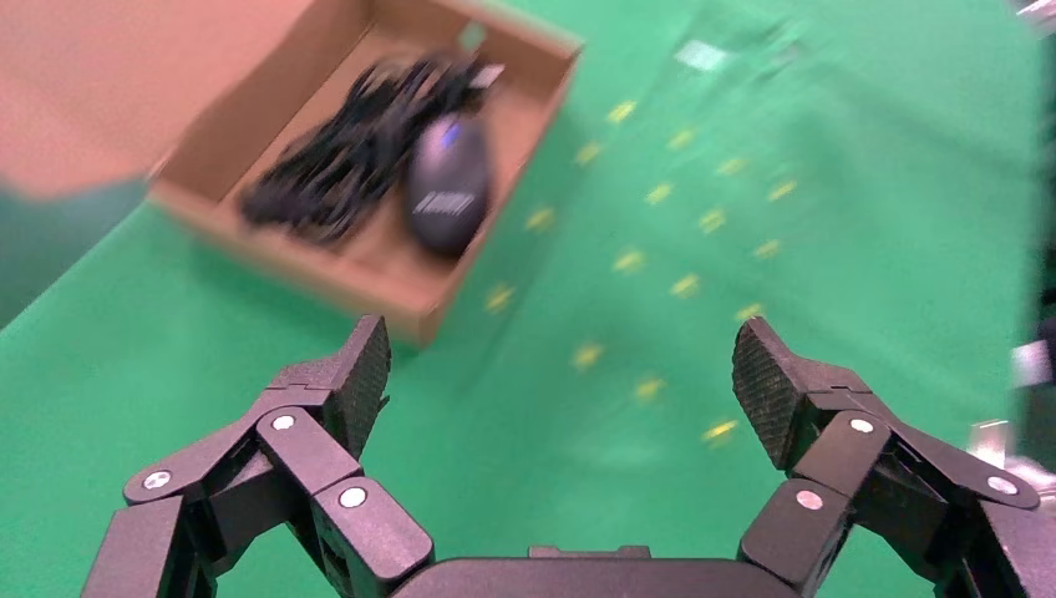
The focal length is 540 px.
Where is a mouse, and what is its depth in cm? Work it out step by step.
Position in the image: (446, 185)
Edges: (443, 251), (454, 113)
Apparent span = sqrt((454 - 443)**2 + (251 - 113)**2) = 138 px
True span ~ 8.9 cm
Depth = focal length * true span / apparent span = 540 * 8.9 / 138 = 34.8 cm
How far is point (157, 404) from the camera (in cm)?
29.4
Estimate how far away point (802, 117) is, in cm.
44.3
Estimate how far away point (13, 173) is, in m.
0.350
